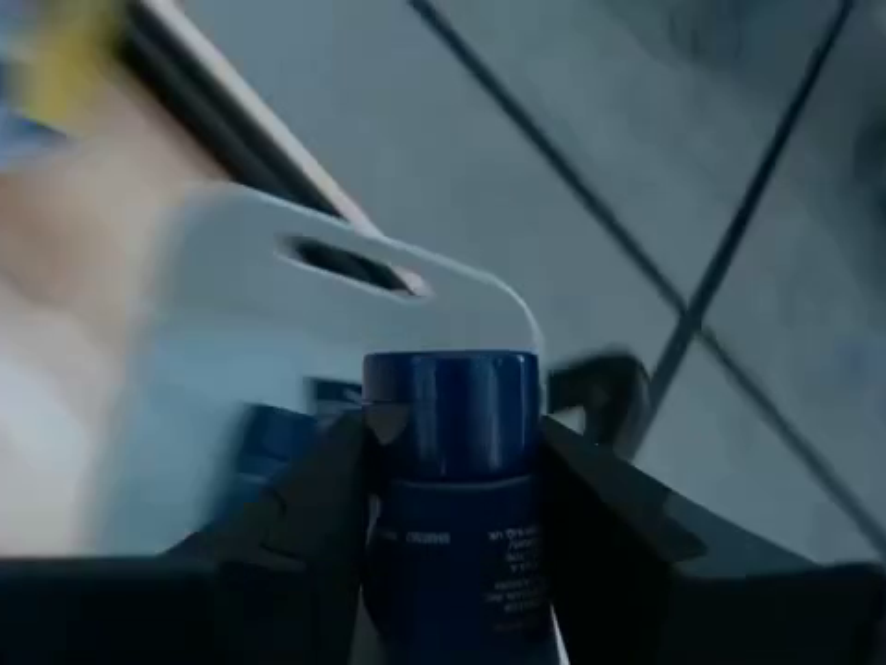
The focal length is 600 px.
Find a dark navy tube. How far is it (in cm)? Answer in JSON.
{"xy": [451, 484], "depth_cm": 8.5}
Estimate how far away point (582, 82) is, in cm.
203.6
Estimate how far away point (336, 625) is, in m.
0.075
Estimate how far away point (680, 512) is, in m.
0.068
